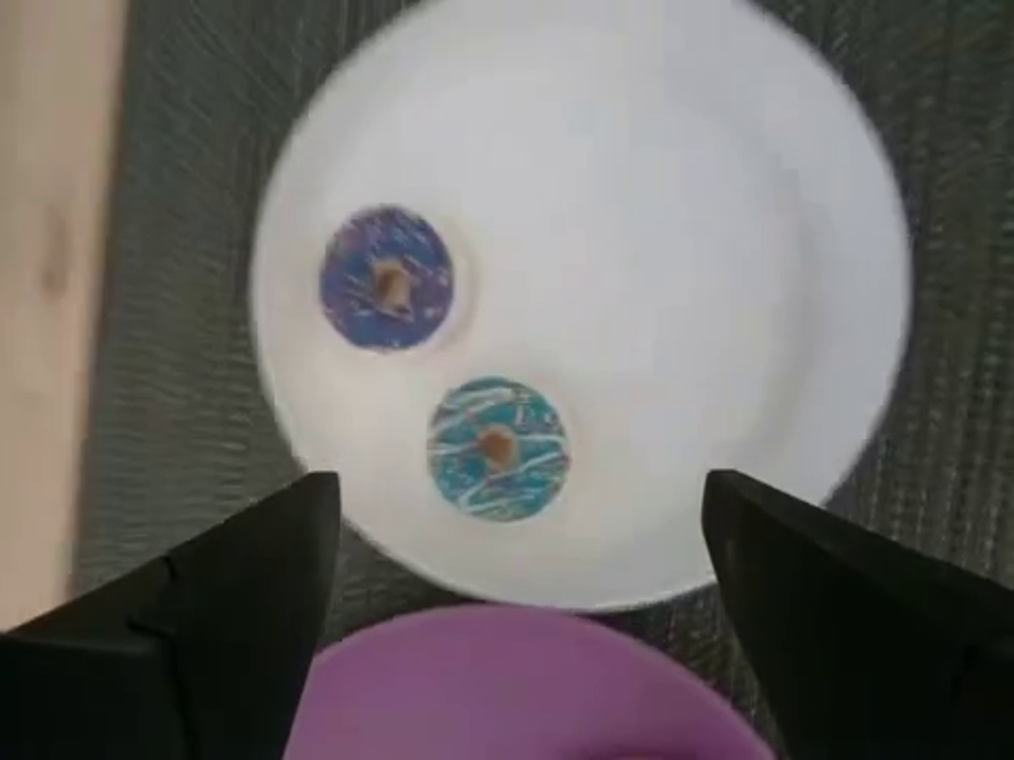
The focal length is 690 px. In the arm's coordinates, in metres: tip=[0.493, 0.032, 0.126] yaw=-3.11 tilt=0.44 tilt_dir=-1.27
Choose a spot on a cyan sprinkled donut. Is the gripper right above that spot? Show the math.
Cyan sprinkled donut: pixel (495, 433)
Going straight down, the gripper lands at: (542, 475)
Offset right in the picture ≈ -0.015 m
Offset up in the picture ≈ 0.012 m
Picture right, in the arm's axes = (cos(yaw), sin(yaw)) = (cos(-3.11), sin(-3.11)) = (-1.000, -0.032)
Picture up, in the arm's axes = (-sin(yaw), cos(yaw)) = (0.032, -1.000)
Move = offset right * picture right + offset up * picture up = -0.015 * (-1.000, -0.032) + 0.012 * (0.032, -1.000) = (0.015, -0.012) m
Goal = tip + move = (0.493, 0.032) + (0.015, -0.012) = (0.508, 0.020) m
Length of the move = sqrt(0.015^2 + (-0.012)^2) = 0.019 m
Lined up (within 0.02 m)? 0.019 < 0.02, so yes
